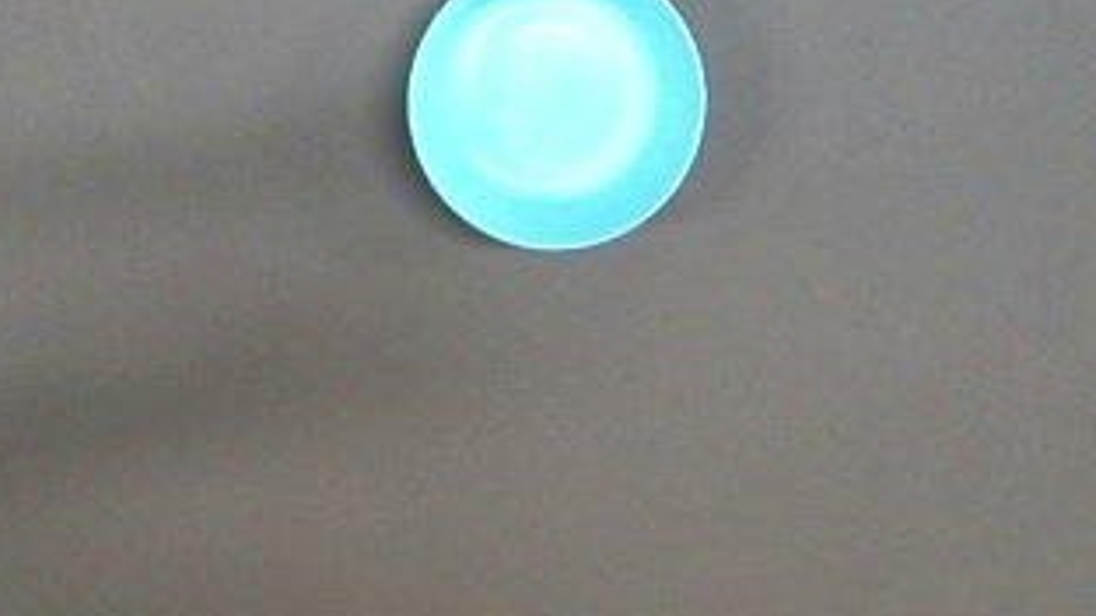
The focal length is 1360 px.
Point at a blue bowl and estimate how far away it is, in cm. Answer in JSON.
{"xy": [558, 106], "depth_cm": 57.4}
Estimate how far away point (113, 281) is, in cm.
60.1
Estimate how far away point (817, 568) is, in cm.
62.3
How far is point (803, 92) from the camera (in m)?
0.58
